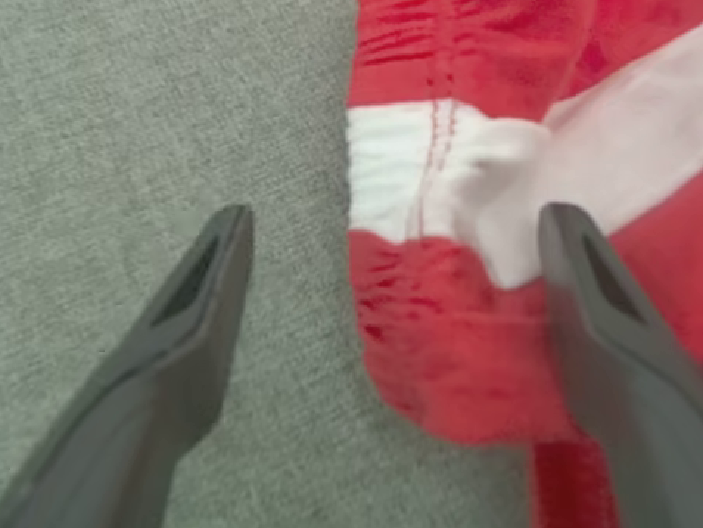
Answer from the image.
- I want to know how far pixel (266,515) is from the camera. Report lengths in cm. Use a full sentence.
- Seen from the camera, pixel (266,515) lies at a depth of 11.6 centimetres.
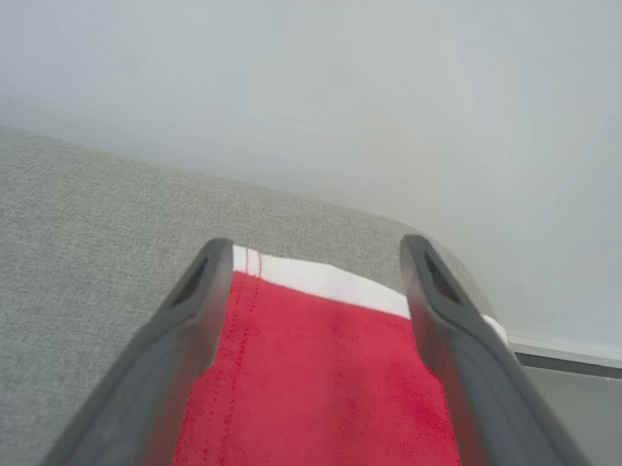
- I want to know how far the grey ledge at (606,429) is from the camera. Report lengths in cm. Use a full sentence.
- Seen from the camera, the grey ledge at (606,429) lies at a depth of 64.6 centimetres.
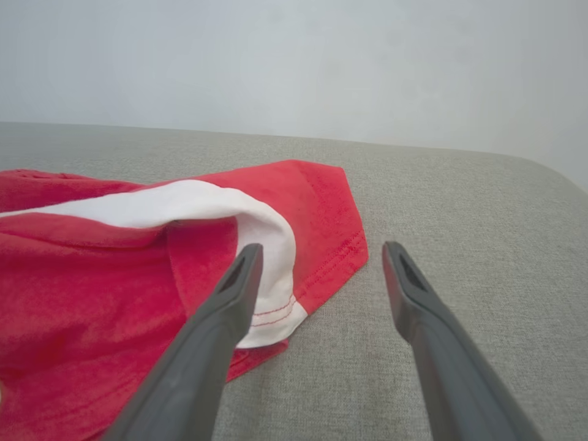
- I want to know how far pixel (143,45) is from the camera. Report lengths in cm. Use a full sentence.
- Seen from the camera, pixel (143,45) lies at a depth of 54.7 centimetres.
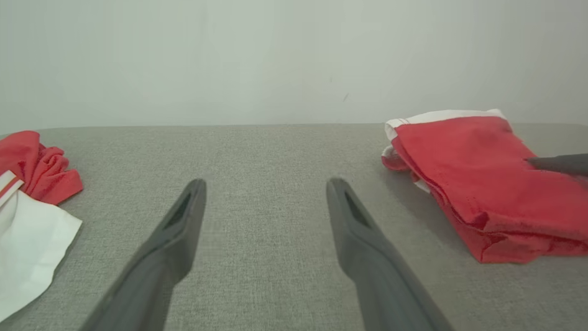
- I want to know how far the folded garment at (491,185) is from the camera. Report lengths in cm. Use a full sentence.
- Seen from the camera, the folded garment at (491,185) lies at a depth of 24.3 centimetres.
